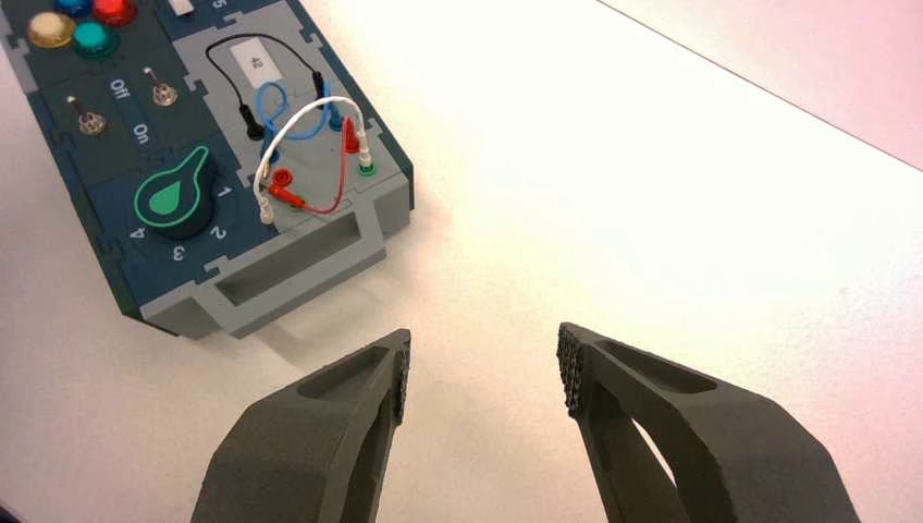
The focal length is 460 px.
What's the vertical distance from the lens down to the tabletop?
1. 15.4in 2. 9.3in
1
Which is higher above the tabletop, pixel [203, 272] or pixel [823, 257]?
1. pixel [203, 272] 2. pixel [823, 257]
1
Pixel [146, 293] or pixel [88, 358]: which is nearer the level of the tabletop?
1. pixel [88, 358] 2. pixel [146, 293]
1
